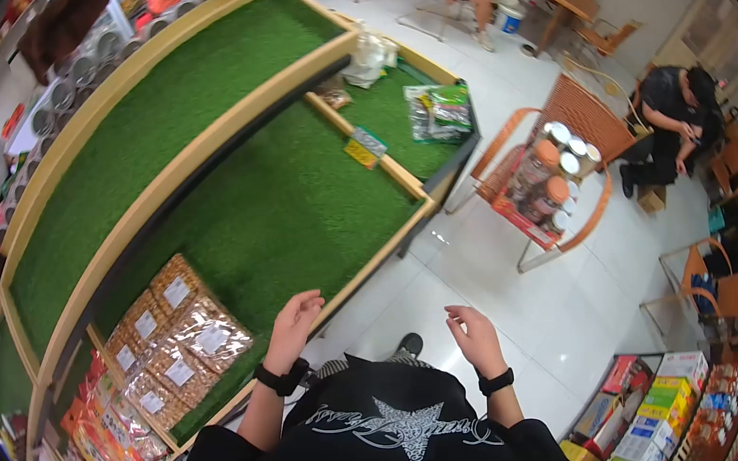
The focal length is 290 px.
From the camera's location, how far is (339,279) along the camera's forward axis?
2.673ft

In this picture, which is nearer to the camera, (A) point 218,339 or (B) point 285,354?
(B) point 285,354

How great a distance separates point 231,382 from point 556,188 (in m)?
1.226

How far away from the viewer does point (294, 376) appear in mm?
406

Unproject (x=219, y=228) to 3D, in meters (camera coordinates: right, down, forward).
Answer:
(-0.462, -0.003, 0.817)

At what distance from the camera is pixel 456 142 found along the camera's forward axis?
1035mm

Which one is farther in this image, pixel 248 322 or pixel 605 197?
pixel 605 197

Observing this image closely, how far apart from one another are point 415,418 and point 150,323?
83.0 cm

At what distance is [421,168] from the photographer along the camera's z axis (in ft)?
3.225

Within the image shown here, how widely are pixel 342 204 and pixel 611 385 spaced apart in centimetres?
181.1

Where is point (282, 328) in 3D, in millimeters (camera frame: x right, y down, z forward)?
(-126, 142, 394)

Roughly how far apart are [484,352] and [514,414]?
0.121 meters

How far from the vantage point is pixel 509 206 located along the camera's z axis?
40.05 inches

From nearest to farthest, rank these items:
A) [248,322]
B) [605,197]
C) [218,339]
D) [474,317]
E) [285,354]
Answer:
1. [285,354]
2. [474,317]
3. [218,339]
4. [248,322]
5. [605,197]

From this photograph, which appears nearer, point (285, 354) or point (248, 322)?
point (285, 354)

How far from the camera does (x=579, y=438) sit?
96.9 centimetres

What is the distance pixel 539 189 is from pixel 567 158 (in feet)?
0.544

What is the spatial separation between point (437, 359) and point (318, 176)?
3.500ft

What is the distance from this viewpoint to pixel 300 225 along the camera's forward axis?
0.845m

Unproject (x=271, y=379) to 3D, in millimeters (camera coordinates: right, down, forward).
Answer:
(-140, 210, 355)

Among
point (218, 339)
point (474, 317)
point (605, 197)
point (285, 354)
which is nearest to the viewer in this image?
point (285, 354)

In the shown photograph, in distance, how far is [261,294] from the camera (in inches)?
30.79

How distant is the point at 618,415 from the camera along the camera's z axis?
2.939 feet
